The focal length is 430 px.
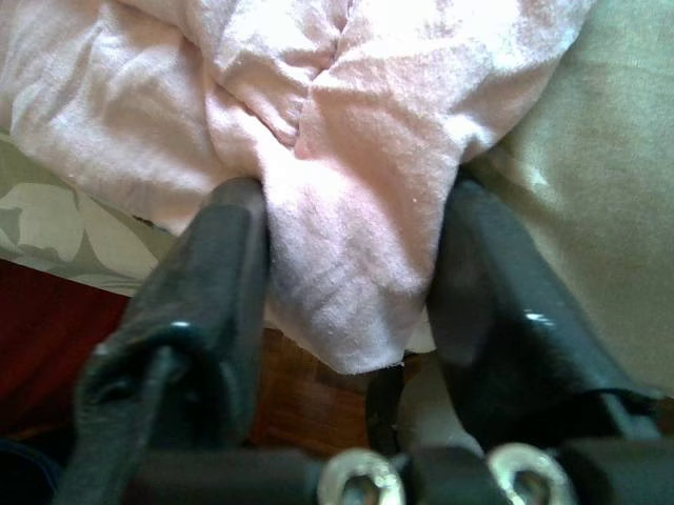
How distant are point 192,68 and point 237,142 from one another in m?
0.024

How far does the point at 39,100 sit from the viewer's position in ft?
0.362

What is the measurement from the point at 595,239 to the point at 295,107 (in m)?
0.065

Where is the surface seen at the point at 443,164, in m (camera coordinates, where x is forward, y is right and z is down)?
(0.073, 0.020, -0.015)

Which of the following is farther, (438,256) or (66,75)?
(66,75)

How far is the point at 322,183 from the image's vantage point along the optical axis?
8.2cm

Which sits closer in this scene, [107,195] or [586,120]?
[586,120]

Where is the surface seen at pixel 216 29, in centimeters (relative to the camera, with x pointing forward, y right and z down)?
(8.4, -2.3, -4.4)

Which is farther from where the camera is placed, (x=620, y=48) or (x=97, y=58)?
(x=97, y=58)

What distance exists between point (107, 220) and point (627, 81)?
134 mm

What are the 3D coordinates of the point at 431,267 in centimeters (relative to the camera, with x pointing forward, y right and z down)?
(7.9, 1.9, 0.4)

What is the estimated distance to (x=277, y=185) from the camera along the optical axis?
8.2 cm

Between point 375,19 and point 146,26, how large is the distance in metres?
0.057

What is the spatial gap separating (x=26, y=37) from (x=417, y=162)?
0.109 m

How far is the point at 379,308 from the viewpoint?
0.267 feet

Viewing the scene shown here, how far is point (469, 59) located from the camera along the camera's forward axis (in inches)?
2.85

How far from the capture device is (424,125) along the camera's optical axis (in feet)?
0.237

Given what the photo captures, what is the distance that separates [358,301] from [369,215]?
0.017 metres

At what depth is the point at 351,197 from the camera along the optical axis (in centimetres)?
8.0

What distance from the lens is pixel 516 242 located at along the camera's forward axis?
70mm

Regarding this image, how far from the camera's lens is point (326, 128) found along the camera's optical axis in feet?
0.270
